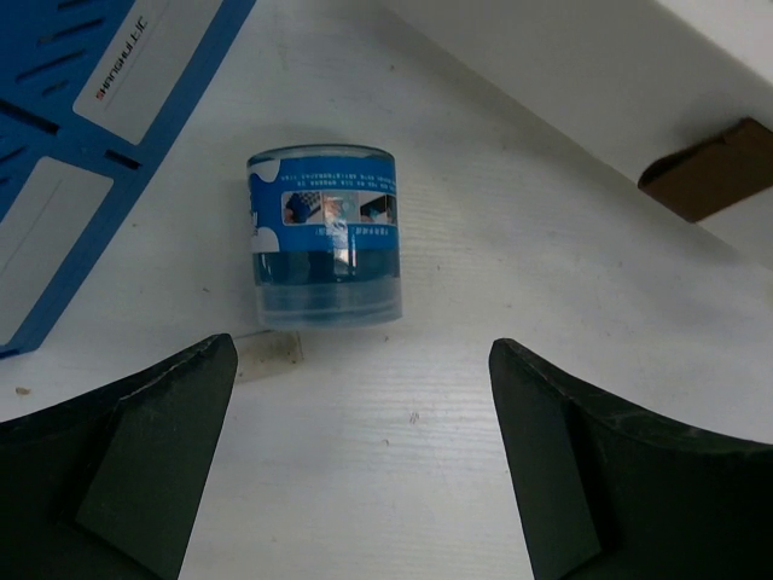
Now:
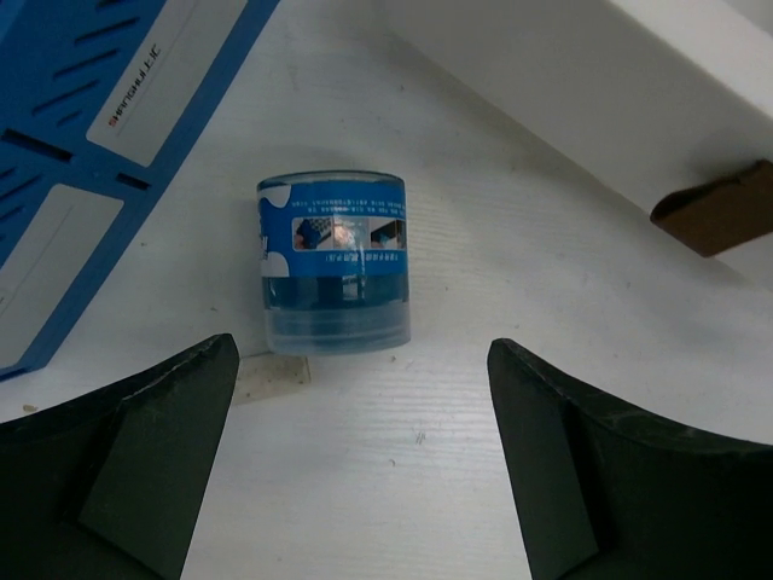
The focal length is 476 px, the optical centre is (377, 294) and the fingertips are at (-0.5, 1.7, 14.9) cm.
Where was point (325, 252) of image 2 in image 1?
[315, 226]
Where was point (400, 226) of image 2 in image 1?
[390, 201]
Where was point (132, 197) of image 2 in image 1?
[122, 176]
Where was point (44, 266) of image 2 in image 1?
[32, 242]
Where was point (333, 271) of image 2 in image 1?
[324, 245]
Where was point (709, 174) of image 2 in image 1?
[695, 137]
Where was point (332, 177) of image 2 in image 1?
[322, 151]
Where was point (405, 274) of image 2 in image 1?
[396, 250]
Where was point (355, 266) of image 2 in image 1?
[345, 240]
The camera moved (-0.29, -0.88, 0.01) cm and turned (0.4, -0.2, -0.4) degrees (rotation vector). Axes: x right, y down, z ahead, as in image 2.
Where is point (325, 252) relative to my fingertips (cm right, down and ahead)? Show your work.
In image 1: (315, 226)
Lens distortion: small
With the camera's turn undone = (315, 226) rotated by (-0.4, 0.2, 0.4) degrees = (317, 229)
Shift in y = 229 - 252 = -23 px
Pixels from centre = 229 - 294 = -65 px
Depth = (focal length * move down - pixels from centre * move ahead) / shift = (476 * (-0.88) - (-65) * 0.01) / (-23) = (-418.88 - (-0.65)) / (-23) = -418.23 / (-23) = 18.2 cm
Right of the camera = (x - centre x) * depth / focal length = (325 - 377) * 18.2 / 476 = -2.0 cm
Down from the camera = (y - centre y) * depth / focal length = (252 - 294) * 18.2 / 476 = -1.6 cm
From the fingertips = (right, down, depth) - fingertips = (-2.0, -1.6, 18.2) - (-0.5, 1.7, 14.9) = (-1.5, -3.3, 3.3) cm
Would closing now pinch that exact spot? no
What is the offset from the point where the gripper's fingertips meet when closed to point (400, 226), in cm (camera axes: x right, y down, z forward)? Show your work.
In image 1: (390, 201)
Lens distortion: small
With the camera's turn undone = (390, 201) rotated by (-0.4, 0.2, 0.4) degrees = (392, 205)
Shift in y = 205 - 226 = -21 px
Pixels from centre = 205 - 294 = -89 px
Depth = (focal length * move down - pixels from centre * move ahead) / shift = (476 * (-0.88) - (-89) * 0.01) / (-21) = (-418.88 - (-0.89)) / (-21) = -417.99 / (-21) = 19.9 cm
Right of the camera = (x - centre x) * depth / focal length = (400 - 377) * 19.9 / 476 = 1.0 cm
Down from the camera = (y - centre y) * depth / focal length = (226 - 294) * 19.9 / 476 = -2.8 cm
From the fingertips = (right, down, depth) - fingertips = (1.0, -2.8, 19.9) - (-0.5, 1.7, 14.9) = (1.5, -4.5, 5.0) cm
Would closing now pinch that exact spot? no
